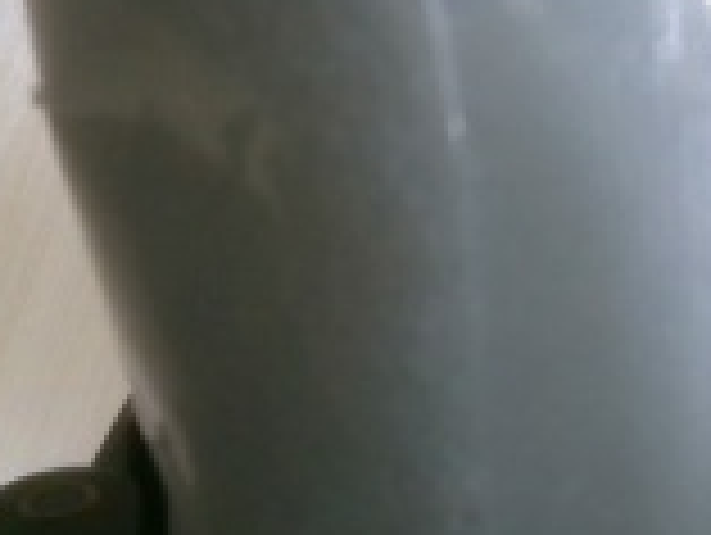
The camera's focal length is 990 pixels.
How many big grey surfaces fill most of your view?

One

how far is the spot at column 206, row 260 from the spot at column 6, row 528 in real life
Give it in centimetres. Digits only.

2.6

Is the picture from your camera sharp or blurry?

Blurry

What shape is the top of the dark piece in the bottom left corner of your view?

Its top is rounded, like an oval.

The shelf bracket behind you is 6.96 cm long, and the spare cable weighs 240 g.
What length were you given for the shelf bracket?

The shelf bracket is 6.96 cm long.

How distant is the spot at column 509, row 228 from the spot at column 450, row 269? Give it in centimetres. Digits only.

0.4

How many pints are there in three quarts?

There are six pints in three quarts.

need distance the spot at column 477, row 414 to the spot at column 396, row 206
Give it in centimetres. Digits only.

1.4

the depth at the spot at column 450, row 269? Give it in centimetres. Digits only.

5.9

